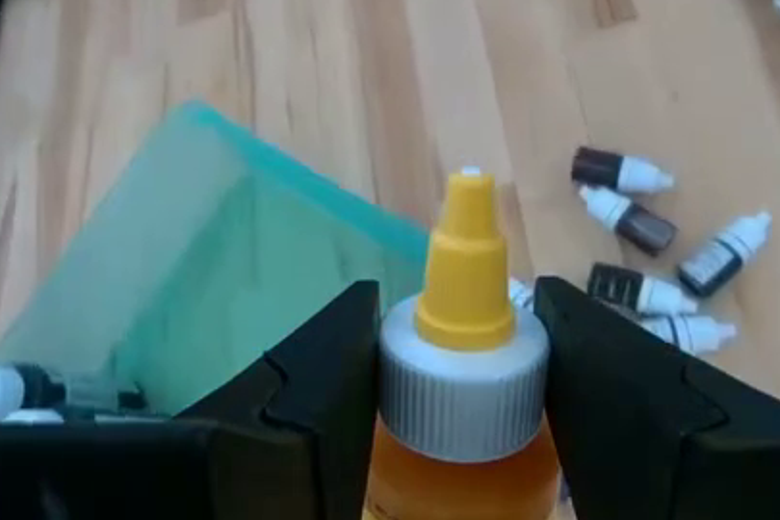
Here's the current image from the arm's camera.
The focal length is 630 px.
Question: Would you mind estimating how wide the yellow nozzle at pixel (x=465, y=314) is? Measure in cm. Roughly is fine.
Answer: roughly 1 cm

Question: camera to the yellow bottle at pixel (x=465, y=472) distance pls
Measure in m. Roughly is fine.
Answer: 0.09 m or so.

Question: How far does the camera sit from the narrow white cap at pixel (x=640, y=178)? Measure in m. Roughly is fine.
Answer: Looks like 0.30 m.

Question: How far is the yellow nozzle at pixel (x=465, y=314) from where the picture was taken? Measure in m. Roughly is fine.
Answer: Approximately 0.09 m.

